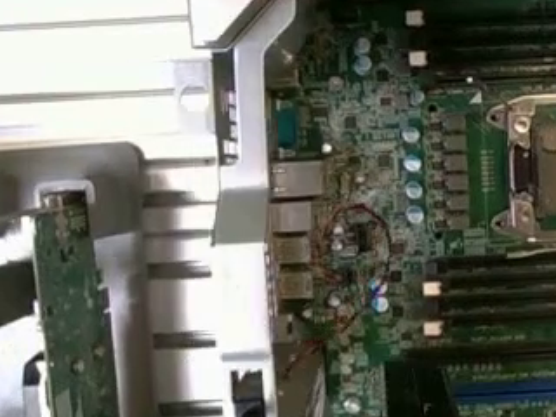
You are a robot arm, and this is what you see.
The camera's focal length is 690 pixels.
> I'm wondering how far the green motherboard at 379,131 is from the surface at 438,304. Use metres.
0.095 m
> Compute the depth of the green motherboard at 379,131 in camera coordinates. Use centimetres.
35.4 cm
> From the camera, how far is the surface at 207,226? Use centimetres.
38.7 cm
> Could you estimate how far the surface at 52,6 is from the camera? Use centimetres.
39.4 cm
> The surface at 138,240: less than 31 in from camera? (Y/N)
Y
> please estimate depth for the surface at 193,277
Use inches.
15.3 in
